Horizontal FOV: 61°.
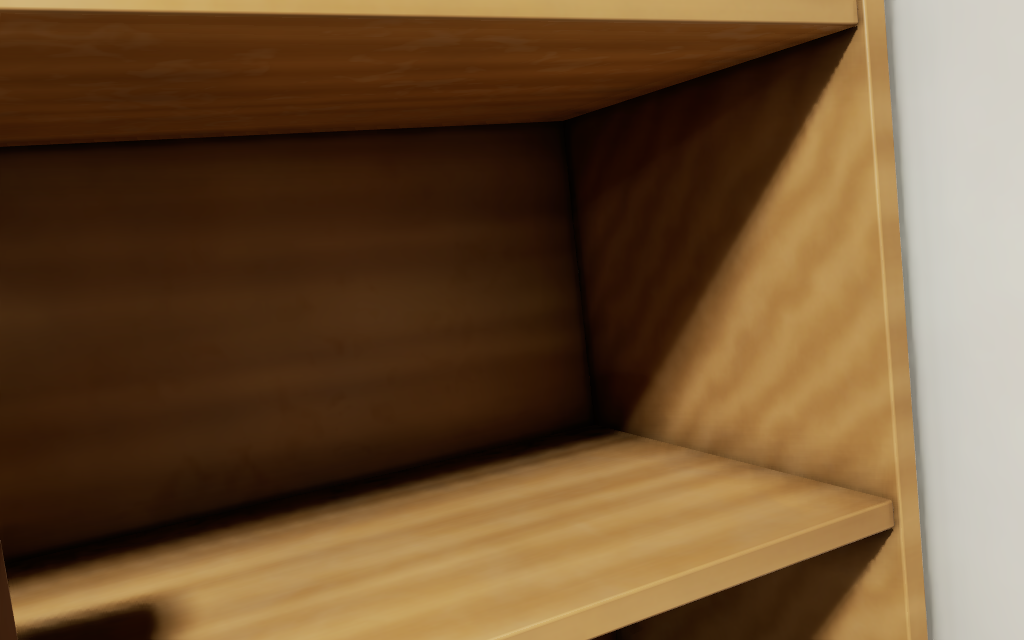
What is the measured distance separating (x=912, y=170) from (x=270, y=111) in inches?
16.47

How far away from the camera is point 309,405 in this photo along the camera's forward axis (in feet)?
2.283

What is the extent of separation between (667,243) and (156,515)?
1.437ft

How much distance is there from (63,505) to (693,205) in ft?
1.650

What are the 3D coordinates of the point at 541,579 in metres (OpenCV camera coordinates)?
(0.016, 0.139, 0.470)

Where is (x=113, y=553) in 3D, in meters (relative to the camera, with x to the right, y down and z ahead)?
(-0.272, 0.159, 0.597)

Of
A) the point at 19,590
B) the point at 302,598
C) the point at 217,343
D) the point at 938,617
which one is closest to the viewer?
the point at 302,598

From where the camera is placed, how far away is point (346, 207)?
2.312 feet

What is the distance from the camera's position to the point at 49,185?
606 mm

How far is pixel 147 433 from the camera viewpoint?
25.23 inches

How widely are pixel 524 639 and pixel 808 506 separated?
0.217m

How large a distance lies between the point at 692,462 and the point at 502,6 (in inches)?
15.28

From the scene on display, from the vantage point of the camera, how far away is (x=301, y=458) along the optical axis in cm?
69.4

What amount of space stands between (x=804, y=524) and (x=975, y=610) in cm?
16.4

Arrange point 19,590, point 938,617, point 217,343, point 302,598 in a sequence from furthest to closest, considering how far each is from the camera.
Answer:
1. point 217,343
2. point 938,617
3. point 19,590
4. point 302,598

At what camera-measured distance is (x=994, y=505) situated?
1.798 feet

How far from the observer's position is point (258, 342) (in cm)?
67.6

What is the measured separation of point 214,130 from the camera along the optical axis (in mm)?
623

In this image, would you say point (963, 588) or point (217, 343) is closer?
point (963, 588)

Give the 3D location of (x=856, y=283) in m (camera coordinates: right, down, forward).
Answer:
(0.210, -0.022, 0.533)

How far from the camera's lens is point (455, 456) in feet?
2.484

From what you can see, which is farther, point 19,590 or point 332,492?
point 332,492
